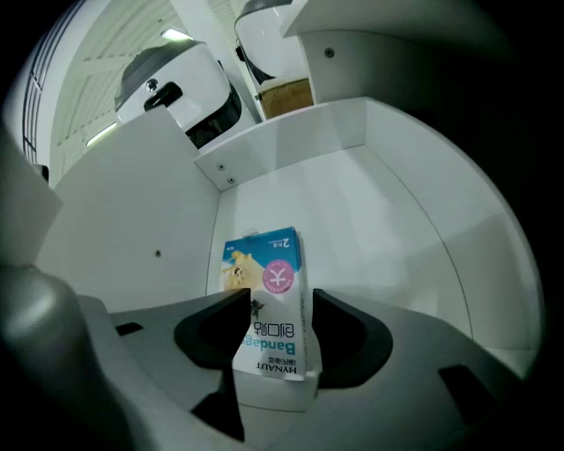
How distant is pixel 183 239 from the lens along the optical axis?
142 mm

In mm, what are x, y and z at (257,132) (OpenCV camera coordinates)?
(-34, -137, 171)

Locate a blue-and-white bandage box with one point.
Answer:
(263, 273)

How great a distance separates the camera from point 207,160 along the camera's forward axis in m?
0.191

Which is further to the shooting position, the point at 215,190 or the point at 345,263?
the point at 215,190

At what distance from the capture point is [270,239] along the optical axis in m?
0.128

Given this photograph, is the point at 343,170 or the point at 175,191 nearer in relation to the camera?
the point at 175,191

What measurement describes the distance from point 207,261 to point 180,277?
0.159ft

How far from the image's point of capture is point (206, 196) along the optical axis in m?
0.200

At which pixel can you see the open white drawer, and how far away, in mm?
[290, 142], 186 mm

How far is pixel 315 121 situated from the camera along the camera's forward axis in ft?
0.537

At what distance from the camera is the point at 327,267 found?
0.394 feet

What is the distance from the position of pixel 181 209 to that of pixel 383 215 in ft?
0.794

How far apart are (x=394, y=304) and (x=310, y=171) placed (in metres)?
0.190

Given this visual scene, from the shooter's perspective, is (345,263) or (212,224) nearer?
(345,263)

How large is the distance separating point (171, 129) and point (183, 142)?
1.11 inches

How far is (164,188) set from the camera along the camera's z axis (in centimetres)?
12.6

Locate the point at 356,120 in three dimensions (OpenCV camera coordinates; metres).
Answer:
(0.118, -0.164, 0.158)

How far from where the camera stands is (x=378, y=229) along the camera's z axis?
0.389 ft
